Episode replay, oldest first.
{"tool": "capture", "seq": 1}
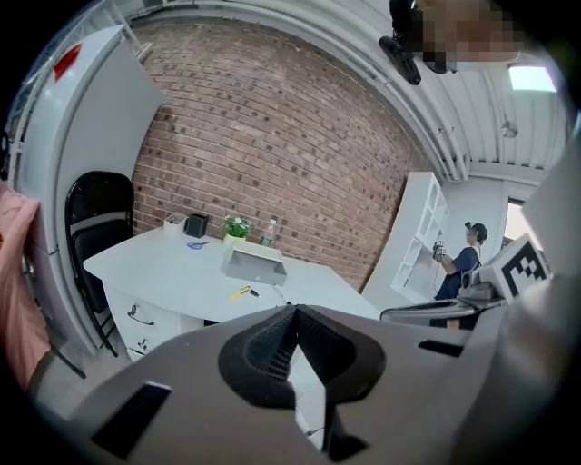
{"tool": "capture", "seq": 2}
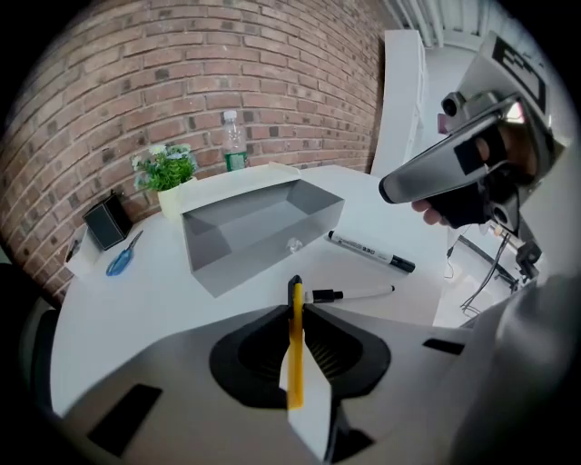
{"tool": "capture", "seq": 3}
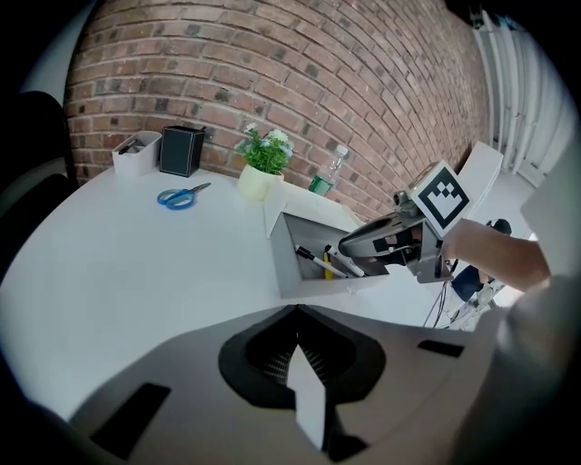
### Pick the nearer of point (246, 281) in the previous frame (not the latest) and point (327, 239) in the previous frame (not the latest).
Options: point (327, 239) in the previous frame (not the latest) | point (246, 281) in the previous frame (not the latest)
point (246, 281) in the previous frame (not the latest)

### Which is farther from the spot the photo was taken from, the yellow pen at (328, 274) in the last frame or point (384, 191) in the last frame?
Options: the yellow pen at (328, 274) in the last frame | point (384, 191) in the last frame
point (384, 191) in the last frame

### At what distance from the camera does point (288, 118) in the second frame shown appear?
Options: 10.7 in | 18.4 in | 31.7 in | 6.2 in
18.4 in

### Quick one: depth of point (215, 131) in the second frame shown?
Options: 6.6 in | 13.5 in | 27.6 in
13.5 in

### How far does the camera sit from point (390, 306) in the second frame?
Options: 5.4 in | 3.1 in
5.4 in

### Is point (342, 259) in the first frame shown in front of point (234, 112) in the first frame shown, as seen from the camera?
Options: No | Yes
No

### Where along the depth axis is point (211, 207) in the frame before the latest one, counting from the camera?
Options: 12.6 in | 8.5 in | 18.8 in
8.5 in

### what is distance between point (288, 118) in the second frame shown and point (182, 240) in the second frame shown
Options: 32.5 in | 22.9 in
22.9 in

